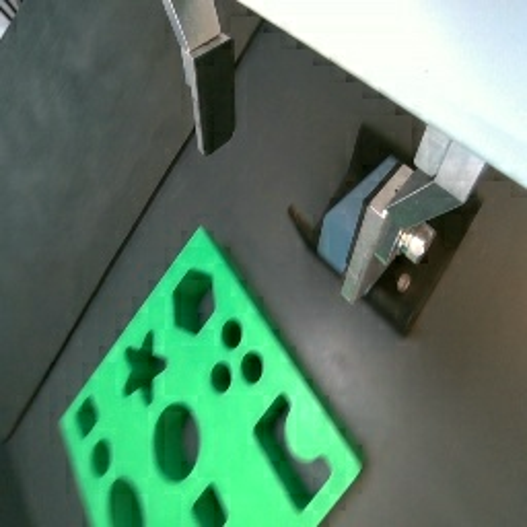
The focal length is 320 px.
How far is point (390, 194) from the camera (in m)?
0.108
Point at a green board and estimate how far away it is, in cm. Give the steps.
Pixel: (198, 414)
Endpoints: (80, 496), (289, 356)
Apparent span = √((289 − 80)² + (496 − 356)²) = 252 px
Actual span ≈ 24.3 cm
Depth = focal length × actual span ÷ apparent span = 320 × 24.3 ÷ 252 = 30.9 cm
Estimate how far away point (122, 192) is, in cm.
42.8
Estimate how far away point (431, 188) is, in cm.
9.5
